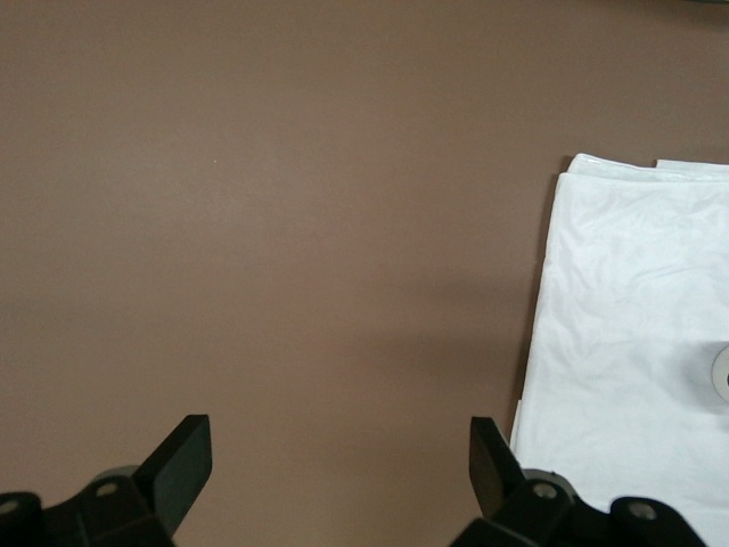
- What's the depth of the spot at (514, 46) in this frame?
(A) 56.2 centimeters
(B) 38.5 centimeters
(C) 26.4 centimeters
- A
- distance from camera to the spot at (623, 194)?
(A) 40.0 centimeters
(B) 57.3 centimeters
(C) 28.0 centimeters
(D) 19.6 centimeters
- B
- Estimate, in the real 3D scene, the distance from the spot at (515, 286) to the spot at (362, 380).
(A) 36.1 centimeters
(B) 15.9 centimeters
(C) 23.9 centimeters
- C
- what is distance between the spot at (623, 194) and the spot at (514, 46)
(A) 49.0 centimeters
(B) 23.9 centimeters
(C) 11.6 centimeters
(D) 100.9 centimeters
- B
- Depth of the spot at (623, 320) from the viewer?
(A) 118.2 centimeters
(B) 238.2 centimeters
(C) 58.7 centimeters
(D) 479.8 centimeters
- C
